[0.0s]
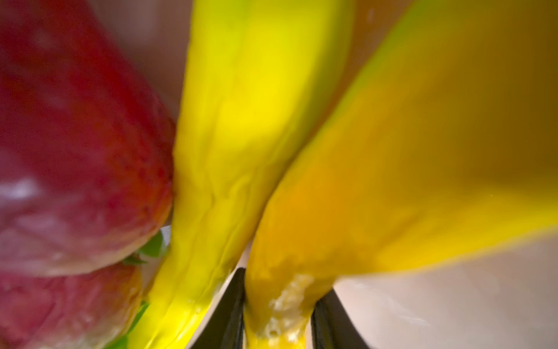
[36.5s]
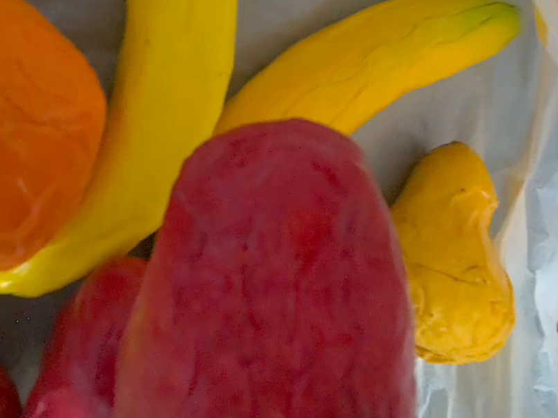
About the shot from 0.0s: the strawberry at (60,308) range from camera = 6.0 cm.
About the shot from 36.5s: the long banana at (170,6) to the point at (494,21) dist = 11.4 cm.
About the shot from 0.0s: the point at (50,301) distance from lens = 5.8 cm.
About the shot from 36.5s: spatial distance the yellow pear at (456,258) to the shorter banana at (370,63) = 7.9 cm.
